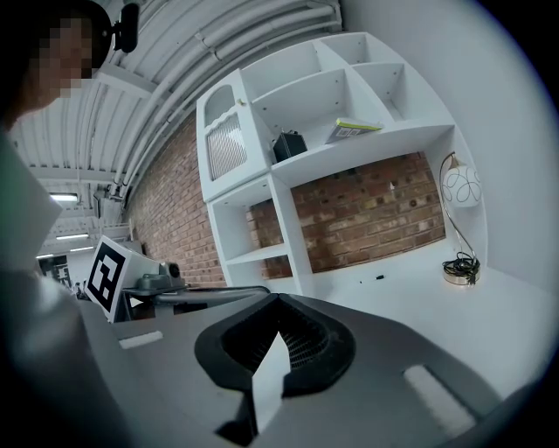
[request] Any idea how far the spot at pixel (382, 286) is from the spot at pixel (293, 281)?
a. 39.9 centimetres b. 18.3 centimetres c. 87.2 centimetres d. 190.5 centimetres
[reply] a.
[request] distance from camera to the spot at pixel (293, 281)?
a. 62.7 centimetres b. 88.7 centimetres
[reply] a.
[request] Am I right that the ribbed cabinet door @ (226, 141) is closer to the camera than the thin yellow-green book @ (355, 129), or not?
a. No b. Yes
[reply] a.
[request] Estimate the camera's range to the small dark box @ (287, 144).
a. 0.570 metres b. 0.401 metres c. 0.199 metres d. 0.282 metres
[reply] b.
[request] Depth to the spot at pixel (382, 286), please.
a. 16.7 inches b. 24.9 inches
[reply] a.
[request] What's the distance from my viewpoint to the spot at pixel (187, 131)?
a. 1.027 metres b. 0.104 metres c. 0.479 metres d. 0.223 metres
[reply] a.
